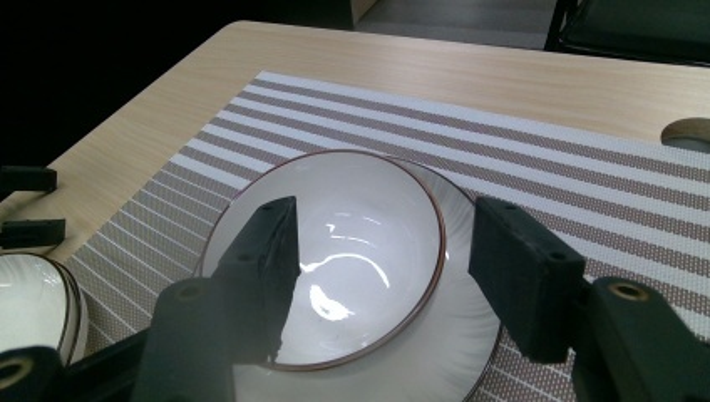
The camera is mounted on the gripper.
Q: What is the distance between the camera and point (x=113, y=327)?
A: about 25.1 centimeters
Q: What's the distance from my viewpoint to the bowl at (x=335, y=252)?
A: about 23.9 centimeters
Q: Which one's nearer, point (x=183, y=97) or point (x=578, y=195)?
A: point (x=578, y=195)
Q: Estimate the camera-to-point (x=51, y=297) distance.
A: about 25.0 centimeters
